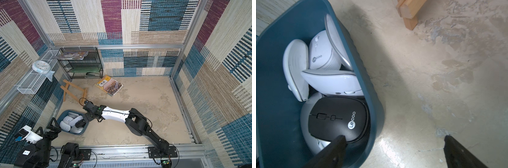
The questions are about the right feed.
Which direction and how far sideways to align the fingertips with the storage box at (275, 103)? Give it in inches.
It's 7.8 in to the left.

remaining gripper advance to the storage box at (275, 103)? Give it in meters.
0.073 m or so.

